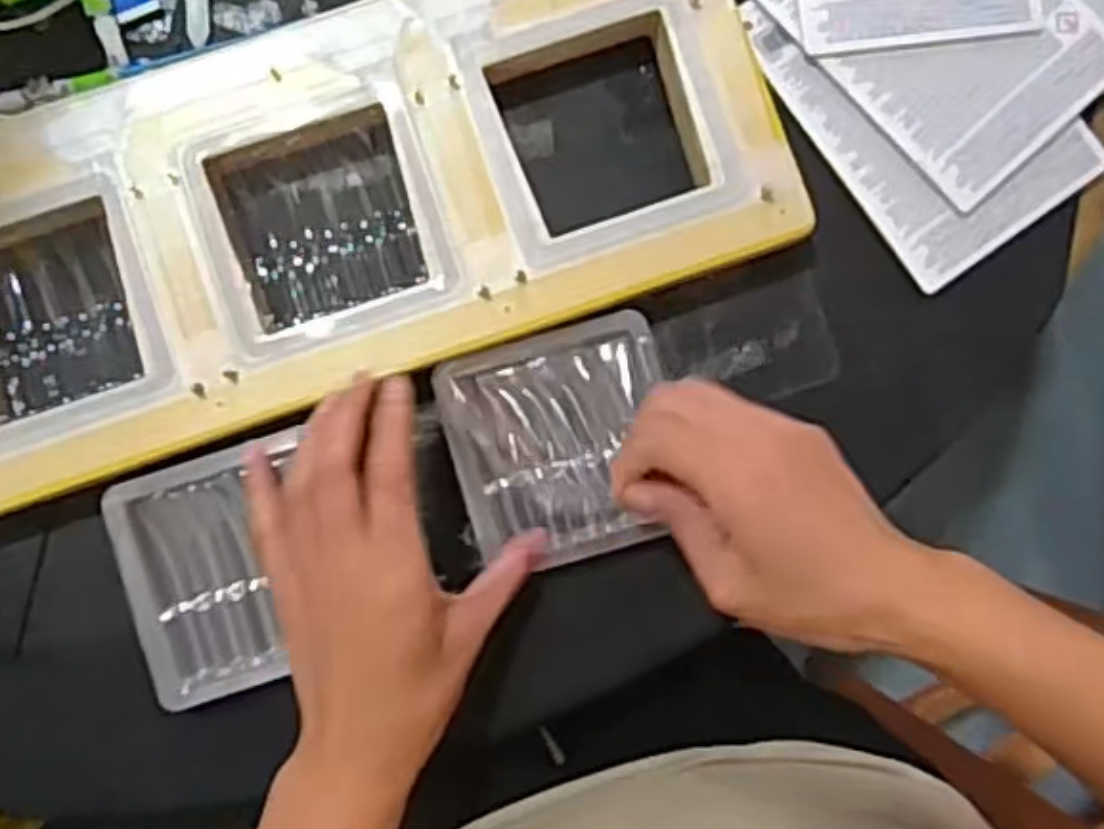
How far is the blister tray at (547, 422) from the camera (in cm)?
49.7
